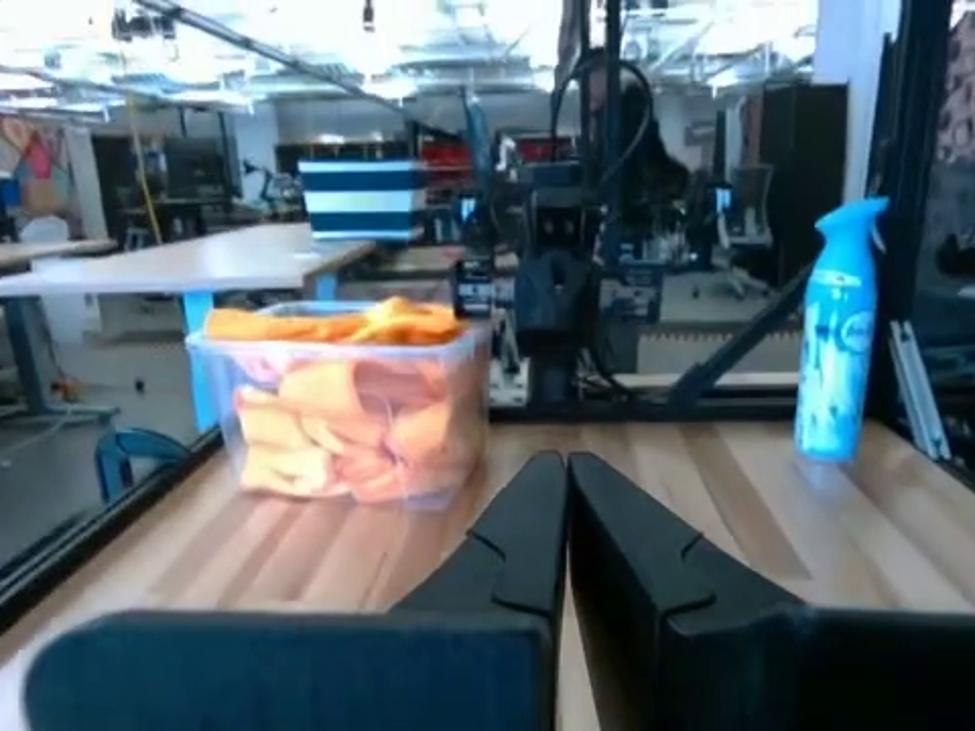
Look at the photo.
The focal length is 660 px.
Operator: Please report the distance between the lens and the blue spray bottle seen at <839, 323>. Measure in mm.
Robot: 598 mm
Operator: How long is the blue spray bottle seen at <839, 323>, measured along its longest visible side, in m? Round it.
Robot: 0.24 m
